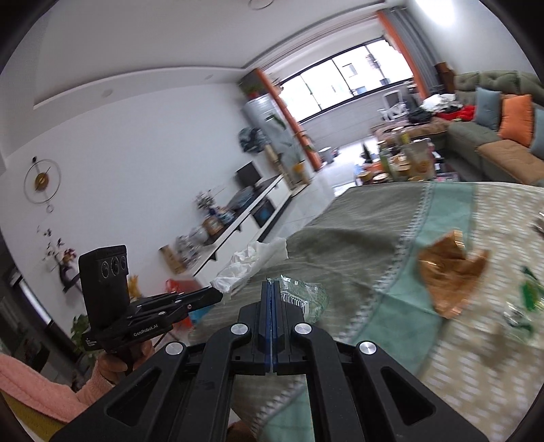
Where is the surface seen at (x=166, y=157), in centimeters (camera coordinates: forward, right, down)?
(186.9, -105.0, -79.2)

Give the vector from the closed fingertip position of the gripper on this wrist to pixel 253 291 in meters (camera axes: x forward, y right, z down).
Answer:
(0.185, -0.025, 0.051)

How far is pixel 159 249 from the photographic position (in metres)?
1.648

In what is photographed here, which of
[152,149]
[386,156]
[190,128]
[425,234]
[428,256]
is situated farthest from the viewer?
[190,128]

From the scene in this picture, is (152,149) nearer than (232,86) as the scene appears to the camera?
Yes

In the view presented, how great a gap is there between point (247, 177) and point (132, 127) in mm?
1588

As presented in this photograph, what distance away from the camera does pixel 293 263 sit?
32.4 cm

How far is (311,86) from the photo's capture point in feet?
12.234

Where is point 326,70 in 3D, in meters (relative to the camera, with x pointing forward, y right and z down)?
(3.362, 1.263, -3.562)

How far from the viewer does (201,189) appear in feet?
7.034

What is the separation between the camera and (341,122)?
151.20 inches

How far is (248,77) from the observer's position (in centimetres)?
290.9

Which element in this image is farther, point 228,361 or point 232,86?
point 232,86

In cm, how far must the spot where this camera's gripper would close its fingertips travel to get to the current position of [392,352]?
12.5

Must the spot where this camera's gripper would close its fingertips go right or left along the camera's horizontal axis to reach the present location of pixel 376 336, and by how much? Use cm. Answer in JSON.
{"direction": "right", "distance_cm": 9.9}

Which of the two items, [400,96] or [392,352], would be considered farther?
[400,96]

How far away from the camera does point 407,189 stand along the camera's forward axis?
0.972 feet

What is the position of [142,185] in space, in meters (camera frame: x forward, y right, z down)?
(1.618, -1.146, -0.443)

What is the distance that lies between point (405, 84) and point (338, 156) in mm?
2258

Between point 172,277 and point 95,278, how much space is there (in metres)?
1.720

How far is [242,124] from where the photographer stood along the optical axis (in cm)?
297.6

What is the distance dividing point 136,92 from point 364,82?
419.9 centimetres

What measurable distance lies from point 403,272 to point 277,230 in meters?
2.100

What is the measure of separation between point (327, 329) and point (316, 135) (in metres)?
4.752

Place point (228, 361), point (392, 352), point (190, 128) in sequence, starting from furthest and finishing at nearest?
point (190, 128)
point (392, 352)
point (228, 361)

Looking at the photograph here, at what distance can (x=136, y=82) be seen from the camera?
1.392 meters

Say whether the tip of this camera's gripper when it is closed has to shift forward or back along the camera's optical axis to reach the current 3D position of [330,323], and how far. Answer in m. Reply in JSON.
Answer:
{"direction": "forward", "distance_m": 0.070}
